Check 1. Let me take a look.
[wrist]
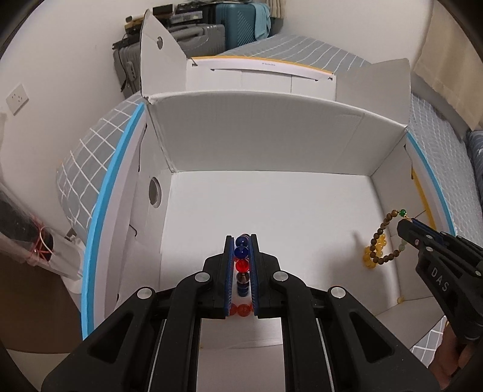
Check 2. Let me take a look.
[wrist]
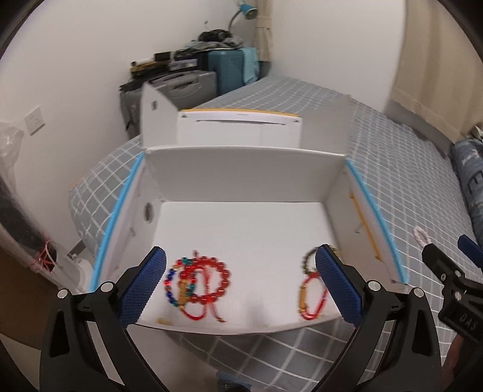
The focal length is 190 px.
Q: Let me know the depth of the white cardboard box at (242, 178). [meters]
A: 0.305 meters.
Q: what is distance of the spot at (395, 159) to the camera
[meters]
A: 0.570 meters.
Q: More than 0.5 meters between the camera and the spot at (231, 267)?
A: No.
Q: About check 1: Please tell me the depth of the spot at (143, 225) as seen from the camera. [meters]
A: 0.155 meters.
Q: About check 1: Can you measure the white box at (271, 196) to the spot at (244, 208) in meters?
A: 0.039 meters.
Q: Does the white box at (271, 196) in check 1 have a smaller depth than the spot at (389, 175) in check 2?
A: Yes.
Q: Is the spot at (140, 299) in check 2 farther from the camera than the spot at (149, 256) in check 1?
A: No.
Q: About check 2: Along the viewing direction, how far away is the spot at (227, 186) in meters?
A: 0.317 meters.
